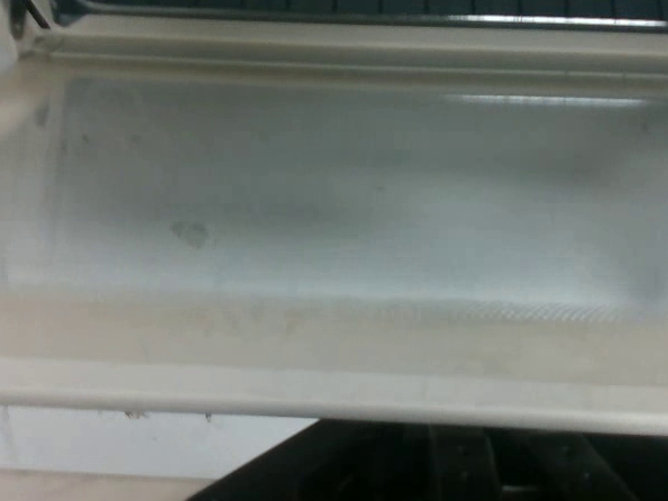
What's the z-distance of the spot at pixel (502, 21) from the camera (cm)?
33.9
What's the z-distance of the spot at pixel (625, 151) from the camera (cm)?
36.2
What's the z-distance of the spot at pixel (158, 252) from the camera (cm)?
35.5
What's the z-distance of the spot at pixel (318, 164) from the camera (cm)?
36.6
